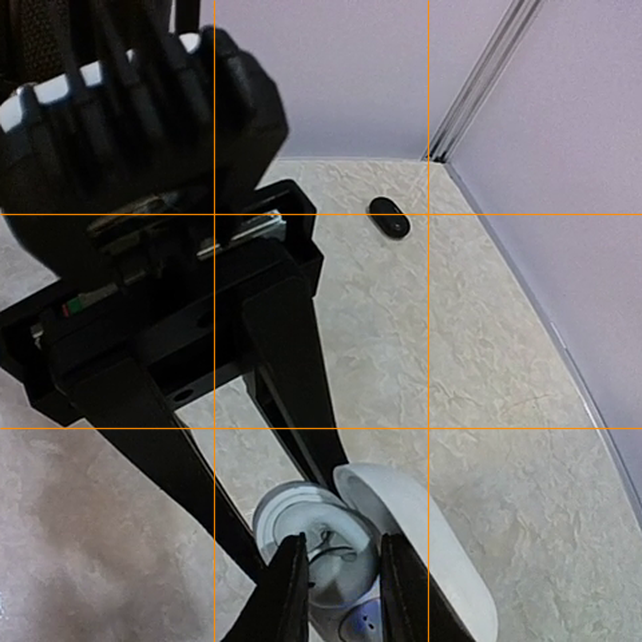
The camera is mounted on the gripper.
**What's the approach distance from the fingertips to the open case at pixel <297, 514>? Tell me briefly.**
Approximately 0.3 inches.

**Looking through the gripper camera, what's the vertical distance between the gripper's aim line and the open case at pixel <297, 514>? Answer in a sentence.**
I'd say 0.2 inches up.

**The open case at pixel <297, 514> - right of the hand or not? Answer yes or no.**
No.

